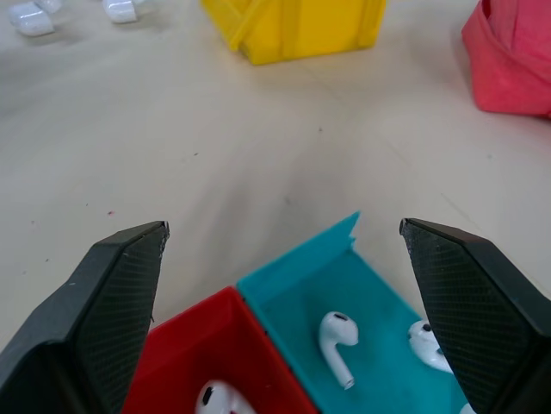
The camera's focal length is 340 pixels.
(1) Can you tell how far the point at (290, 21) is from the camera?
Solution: Looks like 29.9 centimetres.
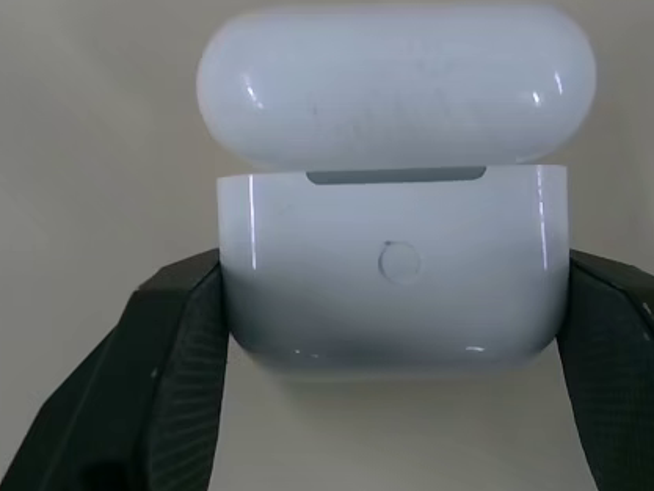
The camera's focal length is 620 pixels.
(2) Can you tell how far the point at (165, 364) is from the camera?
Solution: Looks like 6.7 centimetres.
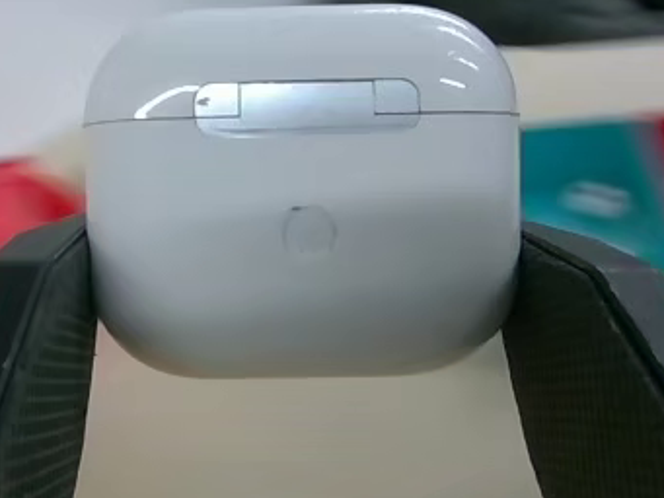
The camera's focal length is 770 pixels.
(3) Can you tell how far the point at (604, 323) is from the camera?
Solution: Looks like 7.5 centimetres.
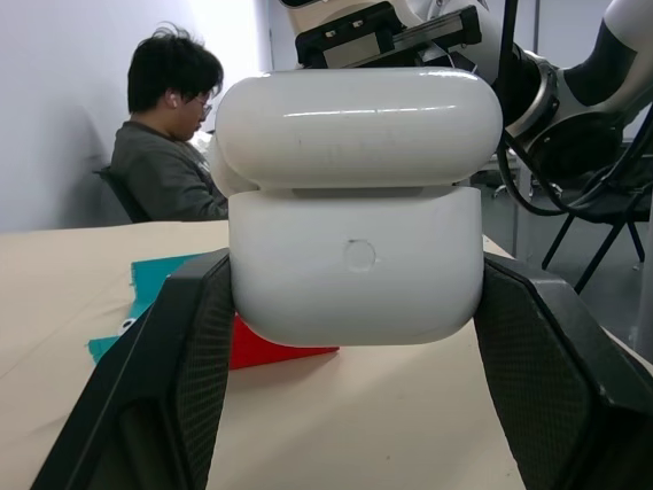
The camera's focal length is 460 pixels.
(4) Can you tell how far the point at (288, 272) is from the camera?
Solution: Looks like 8.6 centimetres.
